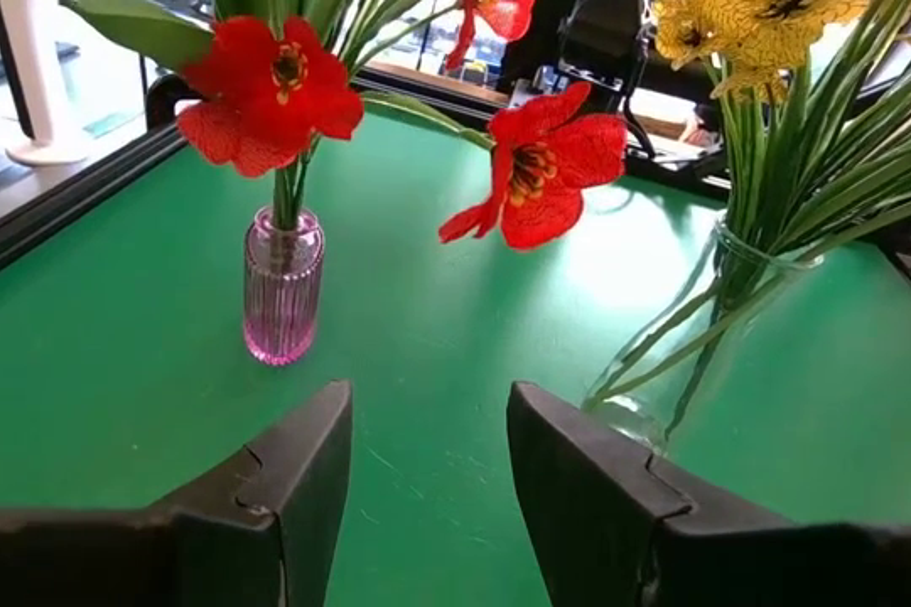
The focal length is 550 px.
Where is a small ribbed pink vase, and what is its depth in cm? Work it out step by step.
Position in the image: (285, 253)
Opposite edges: (246, 286), (320, 287)
Apparent span = sqrt((320 - 246)^2 + (287 - 286)^2) = 74 px
True span ≈ 4.0 cm
Depth = focal length * true span / apparent span = 550 * 4.0 / 74 = 29.7 cm
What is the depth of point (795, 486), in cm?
31.8
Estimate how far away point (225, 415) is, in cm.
29.1
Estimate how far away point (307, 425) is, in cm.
8.2
